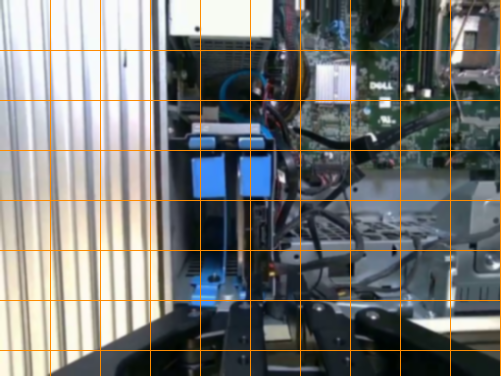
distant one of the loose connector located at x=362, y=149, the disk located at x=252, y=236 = disk
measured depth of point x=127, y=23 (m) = 0.34
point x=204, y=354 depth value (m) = 0.10
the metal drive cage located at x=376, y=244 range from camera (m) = 0.27
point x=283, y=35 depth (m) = 0.27
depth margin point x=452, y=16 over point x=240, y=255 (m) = 0.12
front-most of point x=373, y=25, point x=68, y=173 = point x=373, y=25
